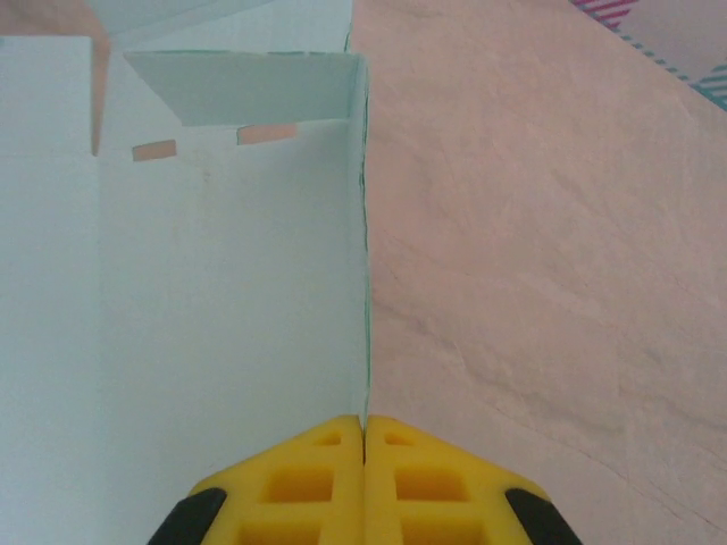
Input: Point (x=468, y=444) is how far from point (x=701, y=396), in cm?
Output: approx. 14.9 cm
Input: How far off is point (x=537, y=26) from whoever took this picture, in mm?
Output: approx. 367 mm
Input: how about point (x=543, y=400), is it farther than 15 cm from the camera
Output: yes
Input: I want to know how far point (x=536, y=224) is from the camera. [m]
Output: approx. 0.282 m
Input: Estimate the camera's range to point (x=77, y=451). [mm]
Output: approx. 156 mm
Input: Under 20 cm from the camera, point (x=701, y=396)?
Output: no
